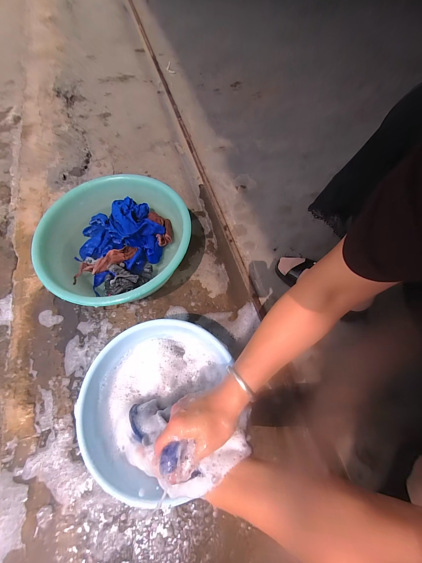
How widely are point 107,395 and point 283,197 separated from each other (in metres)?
0.751

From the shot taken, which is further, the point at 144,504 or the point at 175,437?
the point at 144,504

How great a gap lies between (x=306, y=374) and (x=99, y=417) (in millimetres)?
442

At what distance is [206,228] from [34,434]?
63.7cm

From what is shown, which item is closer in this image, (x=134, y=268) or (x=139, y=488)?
(x=139, y=488)

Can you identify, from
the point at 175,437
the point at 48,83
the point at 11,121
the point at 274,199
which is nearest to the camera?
the point at 175,437

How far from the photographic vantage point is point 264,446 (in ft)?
1.374

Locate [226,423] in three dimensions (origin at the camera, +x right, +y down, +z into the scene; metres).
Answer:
(0.019, 0.181, 0.263)

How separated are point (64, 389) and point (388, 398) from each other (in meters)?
0.729

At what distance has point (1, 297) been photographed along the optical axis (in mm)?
546

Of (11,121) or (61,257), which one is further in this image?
(11,121)

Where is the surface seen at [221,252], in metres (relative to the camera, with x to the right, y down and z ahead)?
(0.028, -0.080, 0.632)

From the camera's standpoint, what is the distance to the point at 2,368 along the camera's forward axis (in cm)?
46.6

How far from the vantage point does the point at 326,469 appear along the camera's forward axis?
41.8 cm

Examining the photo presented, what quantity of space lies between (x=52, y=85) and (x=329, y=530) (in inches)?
62.65

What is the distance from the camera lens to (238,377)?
0.927 ft

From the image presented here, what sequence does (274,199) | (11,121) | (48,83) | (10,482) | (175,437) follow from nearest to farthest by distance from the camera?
1. (175,437)
2. (10,482)
3. (274,199)
4. (11,121)
5. (48,83)

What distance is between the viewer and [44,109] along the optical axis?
0.901 m

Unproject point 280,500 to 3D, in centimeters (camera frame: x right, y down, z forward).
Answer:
(7.6, 24.5, 23.0)

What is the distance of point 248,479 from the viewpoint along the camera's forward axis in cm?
25.2

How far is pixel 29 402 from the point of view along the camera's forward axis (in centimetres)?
43.4

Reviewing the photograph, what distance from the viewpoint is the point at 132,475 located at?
329mm

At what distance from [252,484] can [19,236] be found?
0.812m
